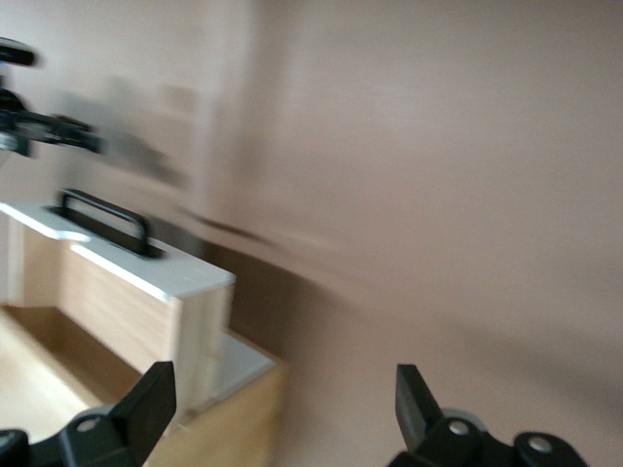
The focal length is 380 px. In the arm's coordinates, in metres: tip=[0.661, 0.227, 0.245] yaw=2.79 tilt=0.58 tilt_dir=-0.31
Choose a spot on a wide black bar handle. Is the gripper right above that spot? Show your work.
Wide black bar handle: at (141, 248)
Going straight down, the gripper lands at: (434, 267)
Error right in the picture: about -0.264 m
Error up in the picture: about 0.017 m
Picture right, in the arm's axes = (cos(yaw), sin(yaw)) = (cos(2.79), sin(2.79)) = (-0.939, 0.344)
Picture up, in the arm's axes = (-sin(yaw), cos(yaw)) = (-0.344, -0.939)
Move = error right * picture right + error up * picture up = -0.264 * (-0.939, 0.344) + 0.017 * (-0.344, -0.939) = (0.242, -0.107) m
Target = tip + move = (0.661, 0.227) + (0.242, -0.107) = (0.903, 0.120) m
Distance to move = sqrt(0.242^2 + (-0.107)^2) = 0.265 m
Lined up (within 0.02 m)? 0.265 >= 0.02, so no
